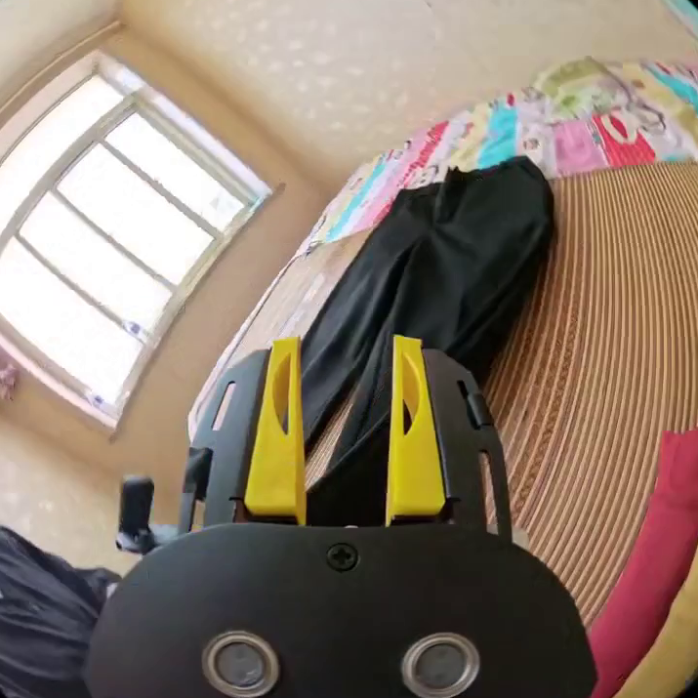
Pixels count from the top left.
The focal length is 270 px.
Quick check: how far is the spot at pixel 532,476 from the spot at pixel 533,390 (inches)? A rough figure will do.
4
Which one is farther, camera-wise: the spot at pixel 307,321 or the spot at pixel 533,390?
spot at pixel 307,321
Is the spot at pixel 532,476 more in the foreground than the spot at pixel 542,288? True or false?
True.
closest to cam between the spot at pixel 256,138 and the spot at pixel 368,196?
spot at pixel 368,196
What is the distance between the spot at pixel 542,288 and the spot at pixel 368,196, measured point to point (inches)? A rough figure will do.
39
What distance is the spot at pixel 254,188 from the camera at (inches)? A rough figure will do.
70
